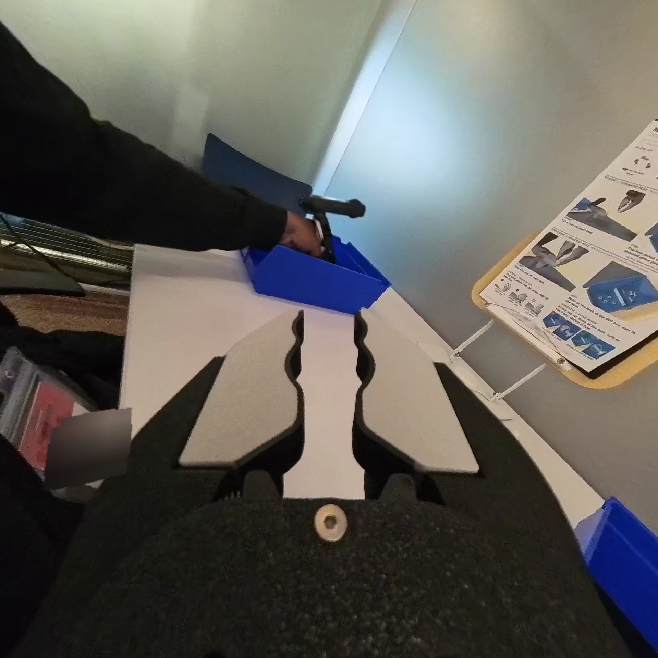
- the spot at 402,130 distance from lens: 104.4 cm
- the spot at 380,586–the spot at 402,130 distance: 130.5 cm
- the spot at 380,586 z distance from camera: 4.1 cm
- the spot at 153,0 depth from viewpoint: 87.2 cm
